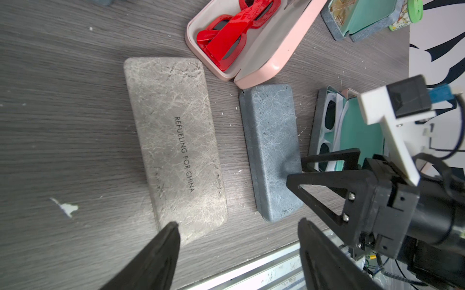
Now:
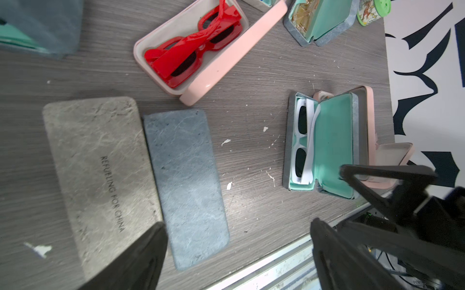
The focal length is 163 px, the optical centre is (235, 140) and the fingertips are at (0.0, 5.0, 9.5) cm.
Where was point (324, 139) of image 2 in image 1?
[348, 137]
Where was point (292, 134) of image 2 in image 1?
[320, 127]
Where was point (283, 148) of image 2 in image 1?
[309, 140]
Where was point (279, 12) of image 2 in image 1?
out of view
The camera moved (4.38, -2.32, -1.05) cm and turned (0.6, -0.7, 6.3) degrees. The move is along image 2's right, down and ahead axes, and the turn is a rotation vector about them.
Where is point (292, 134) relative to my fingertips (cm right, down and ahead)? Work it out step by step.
In image 1: (320, 127)
Lens distortion: small
Without the rotation = (320, 127) rotated by (-0.6, 0.7, -6.3) degrees = (321, 119)
Shift in x = 321 − 292 = 29 px
Pixels from centre = 321 − 235 = 86 px
Depth = (focal length × move right − pixels from centre × move ahead) ÷ shift = (163 × 4.38 − 86 × (-1.05)) ÷ 29 = (713.94 − (-90.3)) ÷ 29 = 804.24 ÷ 29 = 27.7 cm
Right of the camera = (x − centre x) × depth ÷ focal length = (292 − 235) × 27.7 ÷ 163 = 9.7 cm
Down from the camera = (y − centre y) × depth ÷ focal length = (134 − 140) × 27.7 ÷ 163 = -1.0 cm
From the fingertips = (right, down, depth) − fingertips = (9.7, -1.0, 27.7) − (0.0, 5.0, 9.5) = (9.7, -6.0, 18.2) cm
Between the fingers? no
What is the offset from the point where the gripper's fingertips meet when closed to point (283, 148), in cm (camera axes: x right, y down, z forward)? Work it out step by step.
In image 1: (309, 140)
Lens distortion: small
Without the rotation = (309, 140) rotated by (-0.6, 0.7, -6.3) degrees = (311, 133)
Shift in x = 311 − 283 = 28 px
Pixels from centre = 311 − 235 = 76 px
Depth = (focal length × move right − pixels from centre × move ahead) ÷ shift = (163 × 4.38 − 76 × (-1.05)) ÷ 28 = (713.94 − (-79.8)) ÷ 28 = 793.74 ÷ 28 = 28.3 cm
Right of the camera = (x − centre x) × depth ÷ focal length = (283 − 235) × 28.3 ÷ 163 = 8.3 cm
Down from the camera = (y − centre y) × depth ÷ focal length = (148 − 140) × 28.3 ÷ 163 = 1.4 cm
From the fingertips = (right, down, depth) − fingertips = (8.3, 1.4, 28.3) − (0.0, 5.0, 9.5) = (8.3, -3.6, 18.8) cm
Between the fingers? no
